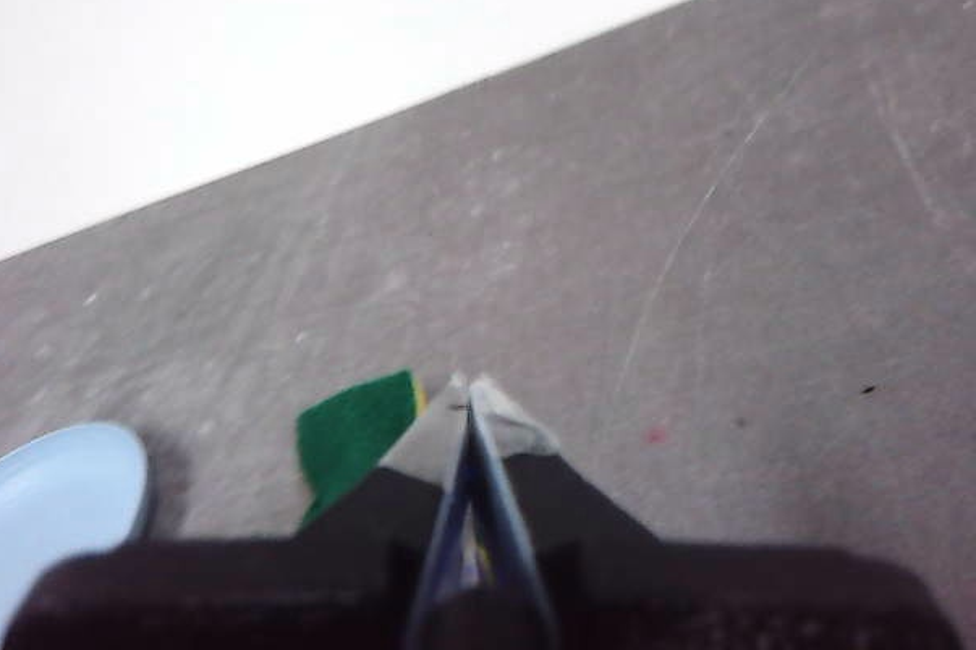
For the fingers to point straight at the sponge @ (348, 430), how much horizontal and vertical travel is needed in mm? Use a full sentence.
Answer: The planar move that aligns the end effector with the sponge @ (348, 430) is 60 millimetres to the left and 137 millimetres down.
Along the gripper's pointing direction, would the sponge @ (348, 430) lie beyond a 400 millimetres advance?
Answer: No
